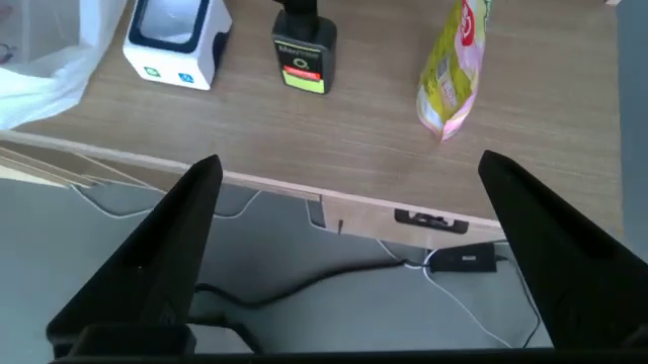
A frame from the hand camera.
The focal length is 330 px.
Question: Is the camera more than 200 centimeters away from pixel 92,212? Yes or no?
Answer: No.

Question: Depth to pixel 53,251, please.
Answer: 93.8 centimeters.

Question: What is the true 3D distance from pixel 53,251 to pixel 41,257?
Answer: 3.5 centimeters.

Question: I'd like to know the distance between pixel 92,212 and pixel 102,252.
Answer: 12.1 centimeters.

